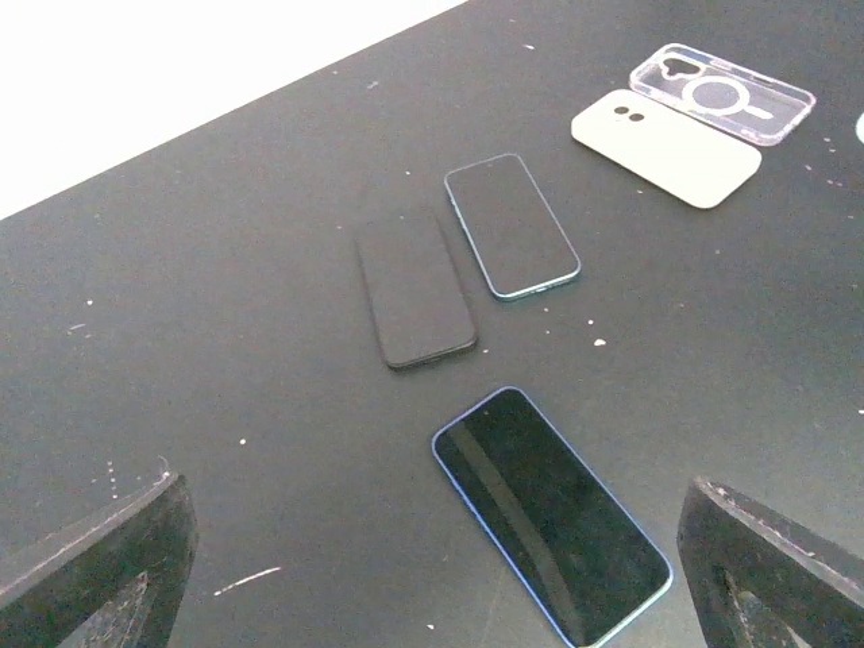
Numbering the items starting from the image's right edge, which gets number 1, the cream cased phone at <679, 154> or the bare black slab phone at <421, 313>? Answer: the cream cased phone
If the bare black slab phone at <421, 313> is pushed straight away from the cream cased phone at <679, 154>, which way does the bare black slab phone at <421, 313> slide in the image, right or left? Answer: left
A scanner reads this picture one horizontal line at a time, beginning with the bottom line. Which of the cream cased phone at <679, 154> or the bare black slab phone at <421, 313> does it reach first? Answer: the bare black slab phone
